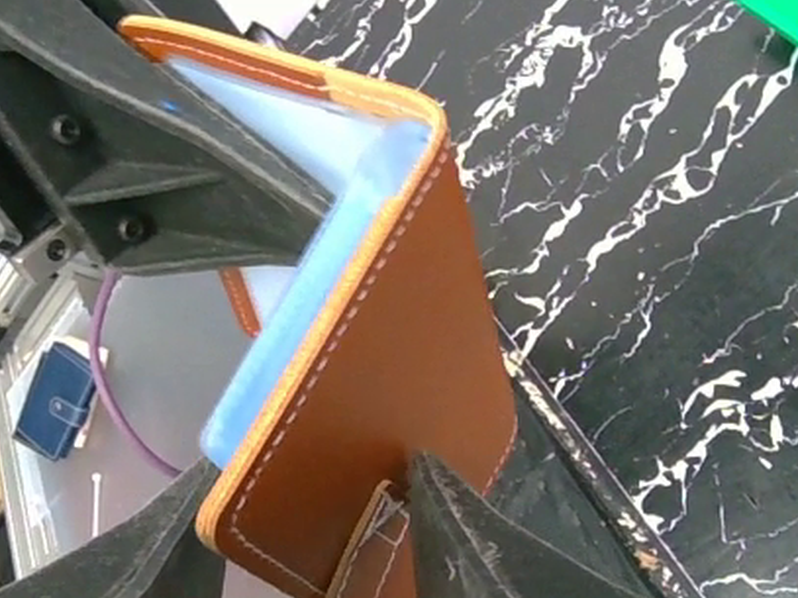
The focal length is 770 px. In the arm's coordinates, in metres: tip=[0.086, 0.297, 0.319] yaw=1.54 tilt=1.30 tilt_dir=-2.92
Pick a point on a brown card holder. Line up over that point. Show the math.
Brown card holder: at (397, 375)
Spot straight below the gripper: (762, 567)
Error right in the picture ≈ 0.023 m (measured in the arm's xy plane; from this camera angle, the point appears left of the landing spot)
Error up in the picture ≈ 0.013 m
Picture right, in the arm's axes = (cos(yaw), sin(yaw)) = (cos(1.54), sin(1.54)) = (0.031, 1.000)
Picture up, in the arm's axes = (-sin(yaw), cos(yaw)) = (-1.000, 0.031)
Move = error right × picture right + error up × picture up = 0.023 × (0.031, 1.000) + 0.013 × (-1.000, 0.031) = (-0.012, 0.023) m
New position = tip + move = (0.086, 0.297) + (-0.012, 0.023) = (0.074, 0.320) m
Distance to move = √((-0.012)² + 0.023²) = 0.026 m
Lined up already (within 0.02 m)? 0.026 ≥ 0.02, so no
